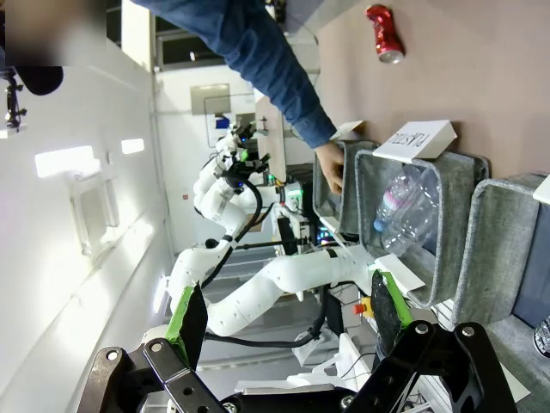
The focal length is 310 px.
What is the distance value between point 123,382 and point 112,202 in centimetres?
335.1

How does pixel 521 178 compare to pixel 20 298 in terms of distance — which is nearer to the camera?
pixel 521 178

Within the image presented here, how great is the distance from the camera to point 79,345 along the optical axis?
6.373 ft

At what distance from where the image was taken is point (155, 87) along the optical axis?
16.622 feet

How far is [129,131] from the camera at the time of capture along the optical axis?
3.730m

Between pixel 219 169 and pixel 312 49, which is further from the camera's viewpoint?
pixel 312 49

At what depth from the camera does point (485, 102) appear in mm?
357

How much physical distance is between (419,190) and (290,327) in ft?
13.419

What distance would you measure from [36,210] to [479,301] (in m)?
2.391

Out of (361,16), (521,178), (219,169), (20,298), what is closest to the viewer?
(521,178)

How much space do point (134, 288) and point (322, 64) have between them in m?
3.294

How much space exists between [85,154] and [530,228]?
310.1 centimetres

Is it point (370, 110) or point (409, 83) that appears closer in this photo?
point (409, 83)

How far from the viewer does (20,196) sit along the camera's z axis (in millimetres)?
1563

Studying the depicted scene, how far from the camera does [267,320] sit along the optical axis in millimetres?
4433

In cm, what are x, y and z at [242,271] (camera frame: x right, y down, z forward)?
(-59.4, 109.1, 565.3)

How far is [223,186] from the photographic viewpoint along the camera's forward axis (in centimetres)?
109.3

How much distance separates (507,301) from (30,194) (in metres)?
2.416

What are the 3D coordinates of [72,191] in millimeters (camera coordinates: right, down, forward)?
(-1705, -172, 2249)

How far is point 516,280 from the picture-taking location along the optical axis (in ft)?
1.045

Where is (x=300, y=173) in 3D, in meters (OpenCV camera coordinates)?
(0.185, -0.283, 2.282)

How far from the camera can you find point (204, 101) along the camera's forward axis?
5.267 meters

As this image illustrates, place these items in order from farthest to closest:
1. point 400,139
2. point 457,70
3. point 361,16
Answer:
1. point 361,16
2. point 400,139
3. point 457,70
